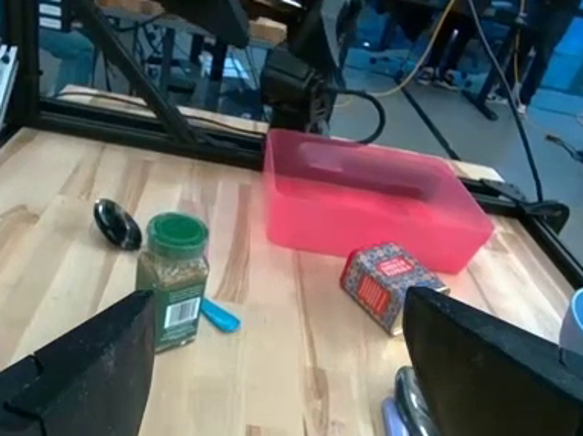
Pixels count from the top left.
which way should the green lid move sideways to be horizontally centered in the image? one word please.
Answer:
Right.
Which way must the green-lidded spice jar move, left or right in the image, to line up with the gripper?
Answer:
Right.
Suppose the gripper extends 60 cm forward. Do the fingertips end up short of the point level with the green lid? True or false?
Answer:
False.
